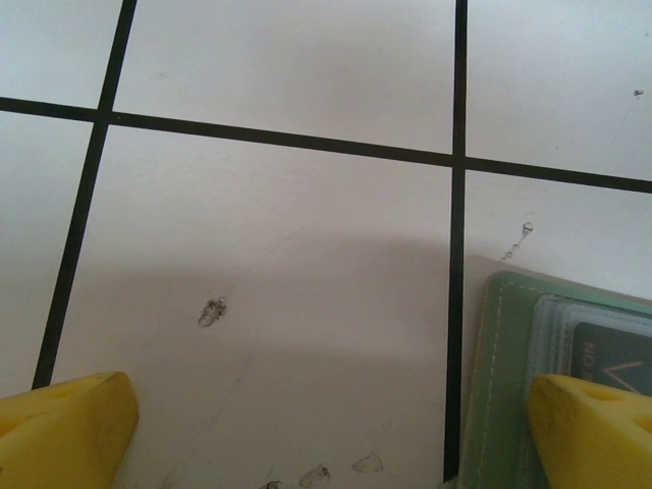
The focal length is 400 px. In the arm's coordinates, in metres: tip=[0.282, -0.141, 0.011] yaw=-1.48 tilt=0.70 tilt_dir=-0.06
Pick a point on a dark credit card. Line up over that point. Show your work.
Dark credit card: pixel (612, 357)
Going straight down, the gripper lands at: (326, 390)
Error right in the image: about 0.072 m
Error up in the image: about 0.008 m
Image right, in the arm's axes = (cos(yaw), sin(yaw)) = (cos(-1.48), sin(-1.48)) = (0.091, -0.996)
Image up, in the arm's axes = (-sin(yaw), cos(yaw)) = (0.996, 0.091)
Move = error right * image right + error up * image up = 0.072 * (0.091, -0.996) + 0.008 * (0.996, 0.091) = (0.015, -0.071) m
Goal = tip + move = (0.282, -0.141) + (0.015, -0.071) = (0.297, -0.212) m
Distance to move = sqrt(0.015^2 + (-0.071)^2) = 0.073 m
Lined up before moving (within 0.02 m)? 0.073 >= 0.02, so no
